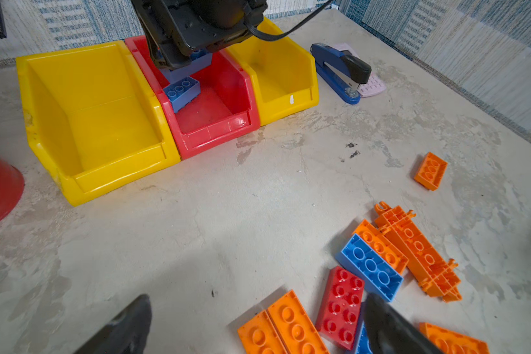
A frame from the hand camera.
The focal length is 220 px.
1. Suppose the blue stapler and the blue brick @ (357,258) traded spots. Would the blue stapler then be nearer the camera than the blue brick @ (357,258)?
yes
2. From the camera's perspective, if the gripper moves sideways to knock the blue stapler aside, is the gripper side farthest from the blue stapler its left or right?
left
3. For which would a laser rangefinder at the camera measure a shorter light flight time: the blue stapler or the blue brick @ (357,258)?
the blue brick
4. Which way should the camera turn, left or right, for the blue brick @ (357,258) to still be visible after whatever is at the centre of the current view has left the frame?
right
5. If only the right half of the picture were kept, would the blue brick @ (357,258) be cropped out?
no
